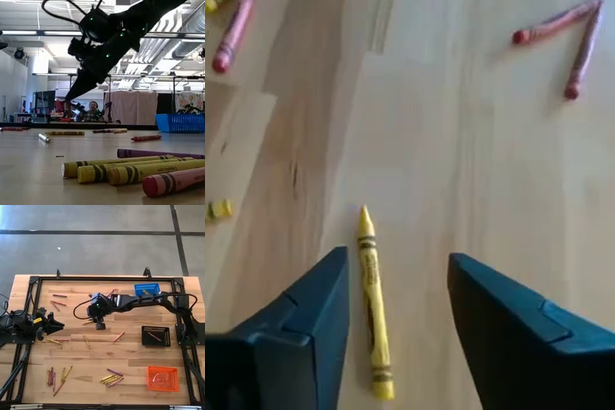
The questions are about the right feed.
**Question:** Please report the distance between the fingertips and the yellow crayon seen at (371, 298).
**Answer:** 0.079 m.

